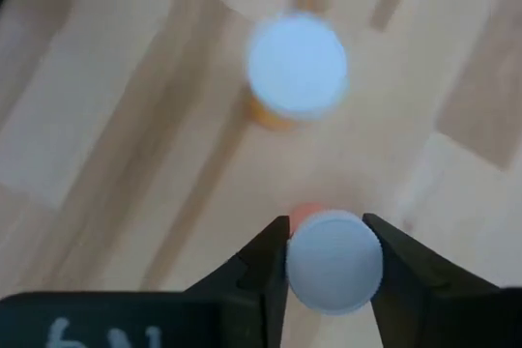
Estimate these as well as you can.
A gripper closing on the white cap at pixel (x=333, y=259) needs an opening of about 1.0 in.
